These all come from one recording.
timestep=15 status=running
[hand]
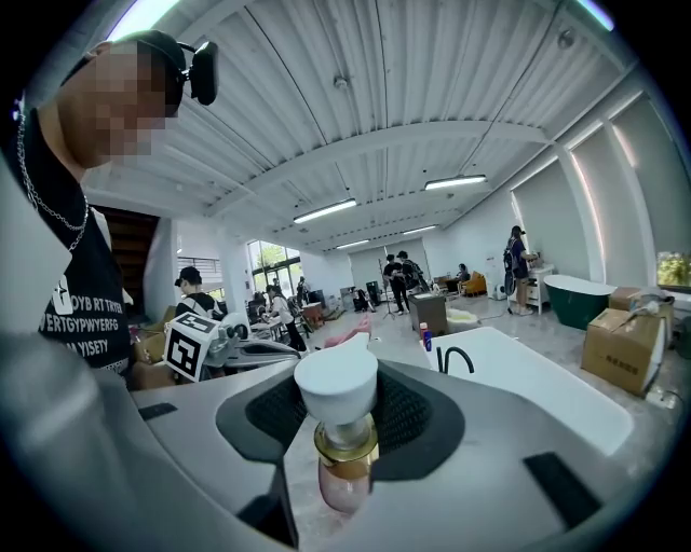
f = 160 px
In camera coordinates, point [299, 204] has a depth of 2.87 meters.
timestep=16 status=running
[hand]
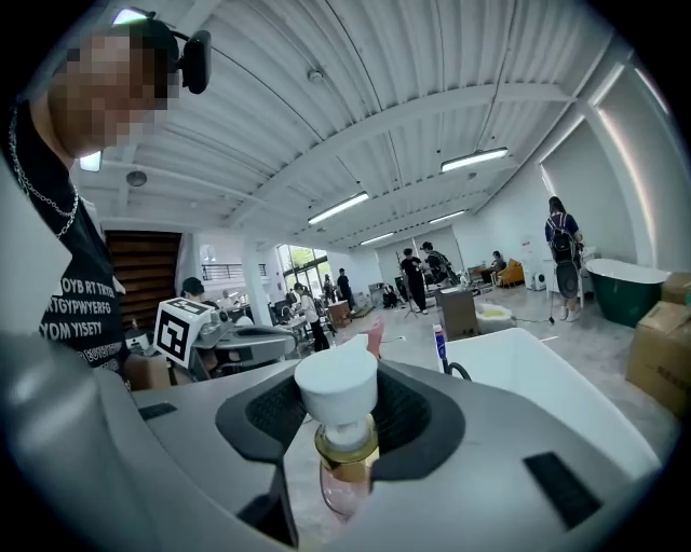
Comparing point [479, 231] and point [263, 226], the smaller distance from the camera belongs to point [263, 226].
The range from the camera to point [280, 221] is 3.18 meters.
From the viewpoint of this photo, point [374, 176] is 2.42 meters away.
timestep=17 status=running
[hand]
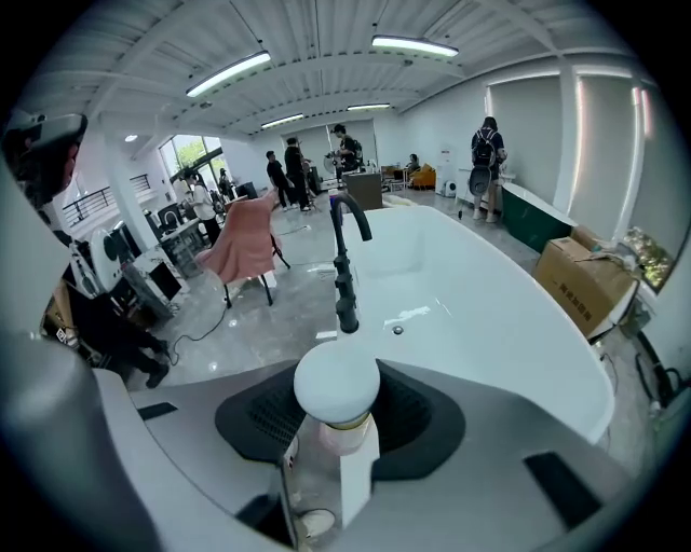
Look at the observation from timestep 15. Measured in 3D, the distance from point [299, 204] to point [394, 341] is 3.12 meters.
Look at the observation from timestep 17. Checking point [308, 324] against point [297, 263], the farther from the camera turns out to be point [297, 263].
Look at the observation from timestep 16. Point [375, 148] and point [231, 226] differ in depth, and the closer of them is point [375, 148].
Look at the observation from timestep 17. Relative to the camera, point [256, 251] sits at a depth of 1.16 meters.
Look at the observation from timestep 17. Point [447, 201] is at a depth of 3.06 meters.
